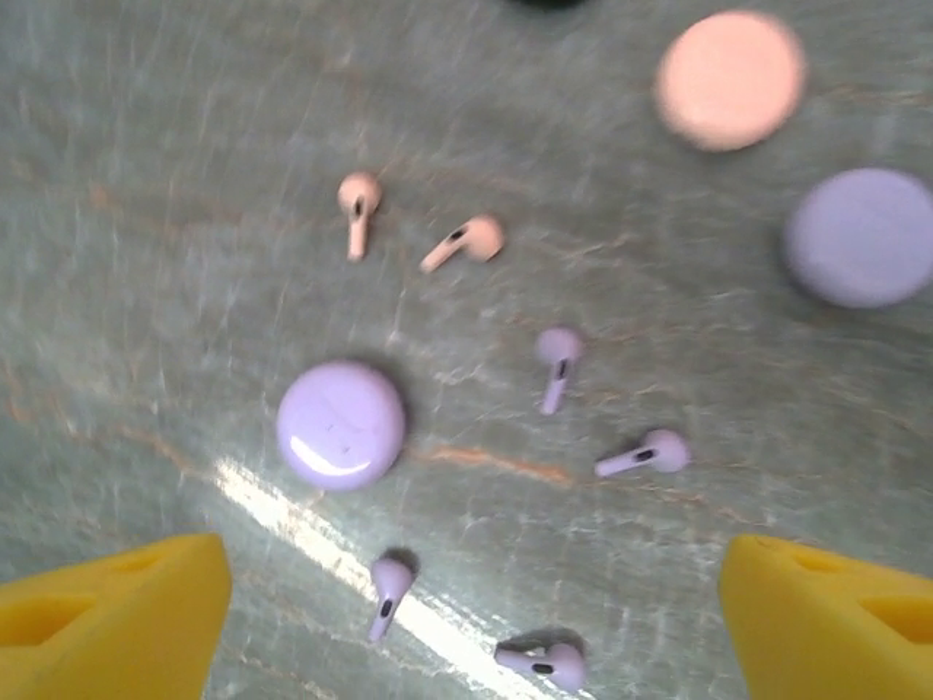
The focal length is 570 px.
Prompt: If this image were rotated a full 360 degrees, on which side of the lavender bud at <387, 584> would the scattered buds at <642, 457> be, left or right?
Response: right

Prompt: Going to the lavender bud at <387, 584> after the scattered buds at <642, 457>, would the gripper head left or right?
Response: left

